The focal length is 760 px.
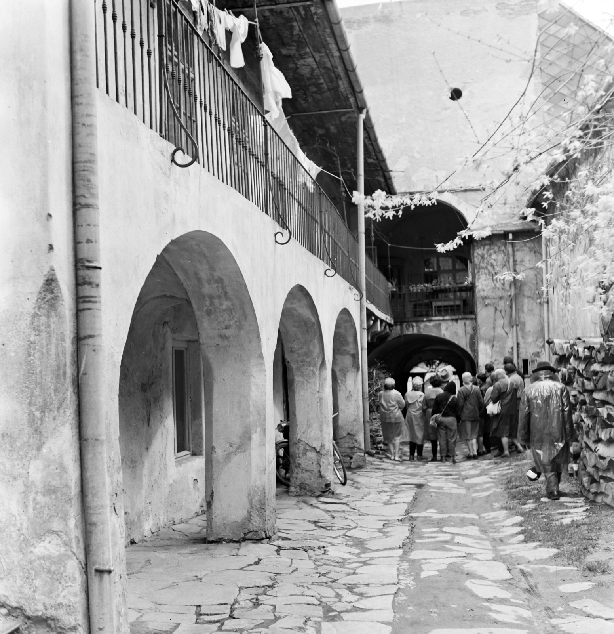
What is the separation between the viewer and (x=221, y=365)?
23.2 ft

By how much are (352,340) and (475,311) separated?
26.3ft

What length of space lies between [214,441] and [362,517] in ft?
8.95

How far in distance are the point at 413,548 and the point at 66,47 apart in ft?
18.0

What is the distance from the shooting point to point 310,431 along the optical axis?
406 inches

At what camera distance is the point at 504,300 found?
20.4 m

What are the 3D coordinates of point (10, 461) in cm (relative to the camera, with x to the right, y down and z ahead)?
(-131, 64, 335)

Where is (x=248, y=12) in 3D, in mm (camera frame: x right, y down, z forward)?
(-742, -3831, 9562)

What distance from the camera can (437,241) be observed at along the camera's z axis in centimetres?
2542

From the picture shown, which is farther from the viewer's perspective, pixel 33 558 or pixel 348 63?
pixel 348 63

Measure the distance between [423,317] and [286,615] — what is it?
684 inches

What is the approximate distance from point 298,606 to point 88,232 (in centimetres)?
312

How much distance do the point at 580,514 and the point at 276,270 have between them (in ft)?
13.1

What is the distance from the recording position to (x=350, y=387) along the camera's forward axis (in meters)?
13.8

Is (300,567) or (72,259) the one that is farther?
(300,567)

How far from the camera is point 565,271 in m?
11.4

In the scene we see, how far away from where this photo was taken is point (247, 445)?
7020mm

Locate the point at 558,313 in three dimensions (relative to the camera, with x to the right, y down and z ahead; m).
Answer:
(5.97, -0.08, 18.03)

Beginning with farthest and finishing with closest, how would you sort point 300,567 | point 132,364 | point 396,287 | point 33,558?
point 396,287
point 132,364
point 300,567
point 33,558

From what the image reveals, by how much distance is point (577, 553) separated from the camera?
6461mm

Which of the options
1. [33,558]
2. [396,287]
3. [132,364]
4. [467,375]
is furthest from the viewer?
[396,287]

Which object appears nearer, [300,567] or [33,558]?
[33,558]

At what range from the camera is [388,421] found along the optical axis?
14828 millimetres
